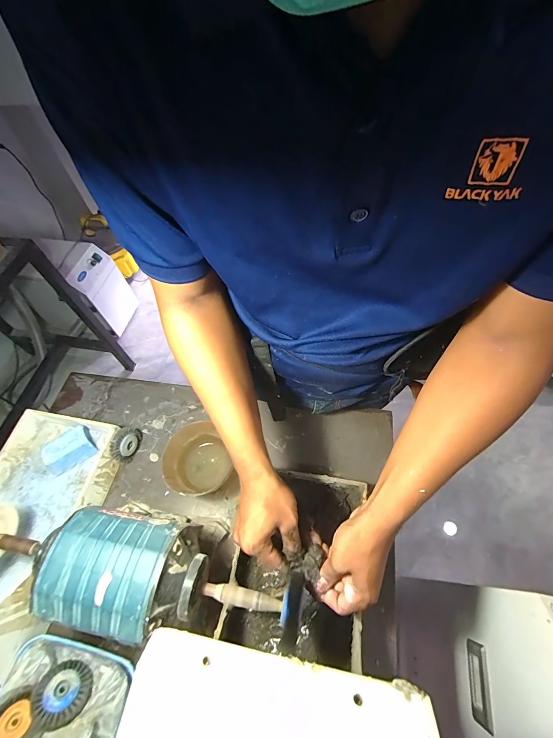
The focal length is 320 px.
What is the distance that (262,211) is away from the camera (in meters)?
0.248

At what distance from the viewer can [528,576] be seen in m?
1.071

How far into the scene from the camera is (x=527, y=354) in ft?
1.026

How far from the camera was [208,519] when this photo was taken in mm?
551

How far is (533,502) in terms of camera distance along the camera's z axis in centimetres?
118.5

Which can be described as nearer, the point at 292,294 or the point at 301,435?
the point at 292,294

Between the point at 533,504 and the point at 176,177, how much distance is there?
1.524 m

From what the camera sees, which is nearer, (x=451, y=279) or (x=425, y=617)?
(x=451, y=279)

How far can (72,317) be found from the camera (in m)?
1.519

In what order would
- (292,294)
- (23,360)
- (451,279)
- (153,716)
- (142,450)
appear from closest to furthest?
1. (153,716)
2. (451,279)
3. (292,294)
4. (142,450)
5. (23,360)

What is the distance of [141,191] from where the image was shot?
27.1 cm

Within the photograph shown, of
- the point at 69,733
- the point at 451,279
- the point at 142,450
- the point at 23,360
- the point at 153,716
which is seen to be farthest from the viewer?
the point at 23,360

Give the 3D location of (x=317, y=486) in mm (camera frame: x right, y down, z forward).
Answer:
(72, 206, 569)

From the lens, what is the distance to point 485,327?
0.327 m

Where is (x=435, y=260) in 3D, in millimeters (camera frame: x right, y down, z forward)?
(131, -90, 267)

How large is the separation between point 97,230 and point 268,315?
173.9 centimetres

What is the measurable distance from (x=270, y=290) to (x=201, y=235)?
0.280 feet

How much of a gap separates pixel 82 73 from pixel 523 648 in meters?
0.790

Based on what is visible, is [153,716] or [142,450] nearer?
[153,716]

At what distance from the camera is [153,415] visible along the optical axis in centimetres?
66.5

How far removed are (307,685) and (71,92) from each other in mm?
428

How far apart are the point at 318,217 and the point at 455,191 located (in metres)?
0.092

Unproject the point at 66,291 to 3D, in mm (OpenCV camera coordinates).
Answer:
(-767, -284, 1180)
